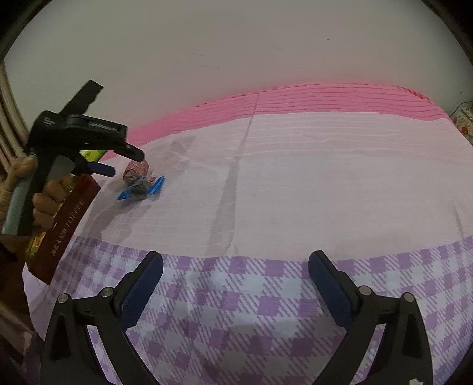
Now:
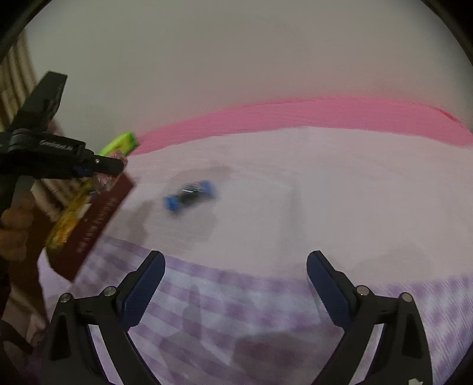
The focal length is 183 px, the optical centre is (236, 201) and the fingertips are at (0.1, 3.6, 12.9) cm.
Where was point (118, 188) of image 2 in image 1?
[85, 192]
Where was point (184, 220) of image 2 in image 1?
[140, 214]
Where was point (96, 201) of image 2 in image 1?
[64, 207]
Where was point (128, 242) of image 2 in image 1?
[93, 239]
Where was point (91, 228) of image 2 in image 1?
[63, 231]
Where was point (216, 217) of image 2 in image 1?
[167, 208]
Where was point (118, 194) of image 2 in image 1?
[85, 197]
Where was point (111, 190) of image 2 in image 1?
[78, 194]
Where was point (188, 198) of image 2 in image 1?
[142, 192]
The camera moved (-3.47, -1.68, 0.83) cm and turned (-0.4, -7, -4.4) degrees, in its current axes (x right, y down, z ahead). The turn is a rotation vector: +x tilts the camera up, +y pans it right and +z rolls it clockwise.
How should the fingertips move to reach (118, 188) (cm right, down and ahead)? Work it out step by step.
Match in image 1: (85, 192)
Lens distortion: too large to triangulate
Depth ≈ 28.1 cm
Right of the camera ≈ -21.2 cm
Down from the camera ≈ -2.3 cm
From the fingertips = (right, down, depth) − fingertips = (-21.2, -2.3, 28.1) − (0.1, 3.6, 12.9) = (-21.3, -5.9, 15.2) cm
Would closing now pinch that exact spot? no
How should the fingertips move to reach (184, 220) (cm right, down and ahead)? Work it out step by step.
Match in image 1: (140, 214)
Lens distortion: too large to triangulate
Depth ≈ 20.7 cm
Right of the camera ≈ -6.0 cm
Down from the camera ≈ 2.3 cm
From the fingertips = (right, down, depth) − fingertips = (-6.0, 2.3, 20.7) − (0.1, 3.6, 12.9) = (-6.1, -1.3, 7.8) cm
Would closing now pinch that exact spot? no
